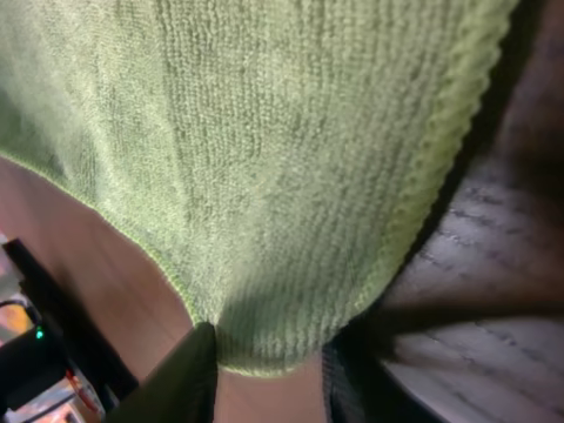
- What's the difference between how far the spot at pixel (162, 335) is and how far the spot at pixel (126, 95) is from the camera?
[A] 6.7cm [B] 9.7cm [C] 3.2cm [D] 4.7cm
- B
- I want the one farther from the camera, the spot at pixel (162, 280) or the spot at pixel (147, 65).
[A] the spot at pixel (147, 65) [B] the spot at pixel (162, 280)
- B
- Figure out whether the spot at pixel (105, 350) or the spot at pixel (342, 354) is nearer the camera.
[A] the spot at pixel (342, 354) [B] the spot at pixel (105, 350)
- A
- distance from the spot at pixel (162, 335) to the spot at pixel (126, 95)?
[A] 41.8cm [B] 20.4cm [C] 29.2cm [D] 14.2cm
- D
- Find the distance between the spot at pixel (342, 354) and the spot at pixel (162, 280).
[A] 11.2cm [B] 7.9cm
- A
- Based on this photo, what's the distance between the spot at pixel (105, 350) and the spot at pixel (147, 65)?
[A] 7.4cm [B] 33.3cm [C] 70.4cm [D] 15.7cm
- B
- Are the camera and the spot at pixel (351, 385) separated by more than 4cm?
[A] No [B] Yes
- B
